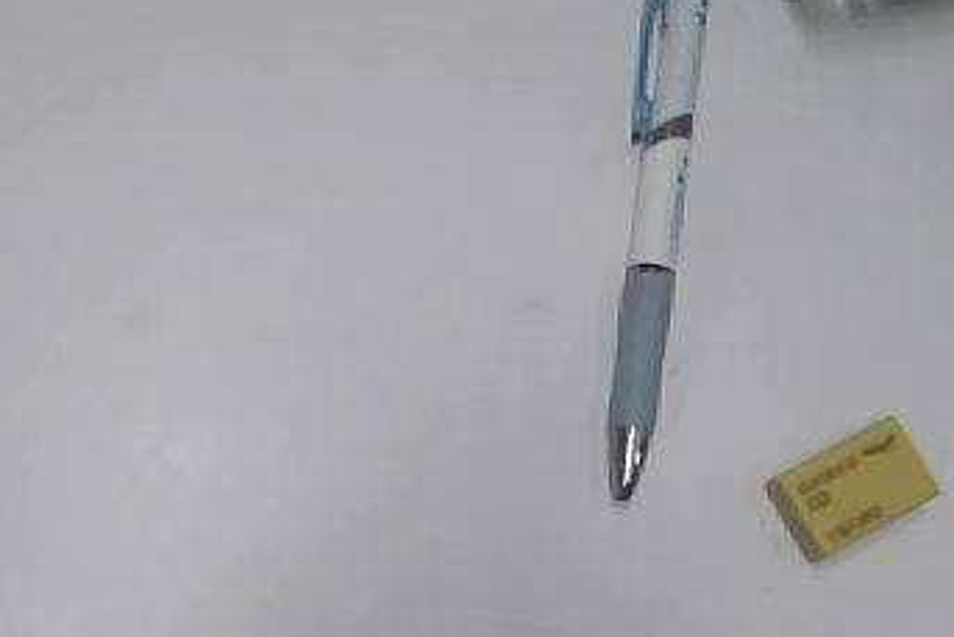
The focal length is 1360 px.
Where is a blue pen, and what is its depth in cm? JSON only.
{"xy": [655, 190], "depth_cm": 31.6}
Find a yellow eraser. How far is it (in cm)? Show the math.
Pixel: (855, 482)
Edge pixels: (784, 528), (923, 451)
Size in pixels = √((923 − 784)² + (528 − 451)²) = 159 px
Real size ≈ 3.5 cm
Depth = focal length × real size ÷ size in pixels = 1360 × 3.5 ÷ 159 = 29.9 cm
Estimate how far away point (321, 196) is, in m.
0.315
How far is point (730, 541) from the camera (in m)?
0.309
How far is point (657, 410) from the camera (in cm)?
31.2
